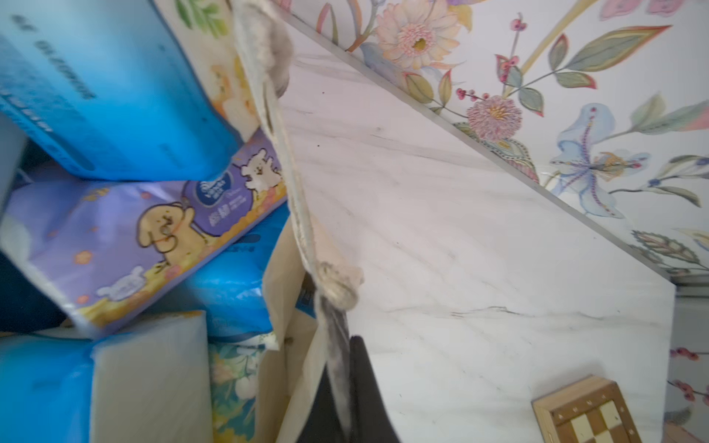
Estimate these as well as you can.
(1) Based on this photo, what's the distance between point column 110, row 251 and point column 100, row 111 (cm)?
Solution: 6.3
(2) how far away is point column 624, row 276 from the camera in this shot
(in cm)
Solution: 44.0
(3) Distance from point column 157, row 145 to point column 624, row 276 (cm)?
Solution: 68.2
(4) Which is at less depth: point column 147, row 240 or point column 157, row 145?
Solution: point column 157, row 145
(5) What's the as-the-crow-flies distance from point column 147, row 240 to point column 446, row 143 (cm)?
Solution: 45.0
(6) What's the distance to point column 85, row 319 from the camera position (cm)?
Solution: 11.6
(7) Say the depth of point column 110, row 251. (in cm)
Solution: 12.3
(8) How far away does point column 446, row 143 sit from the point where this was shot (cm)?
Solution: 45.2
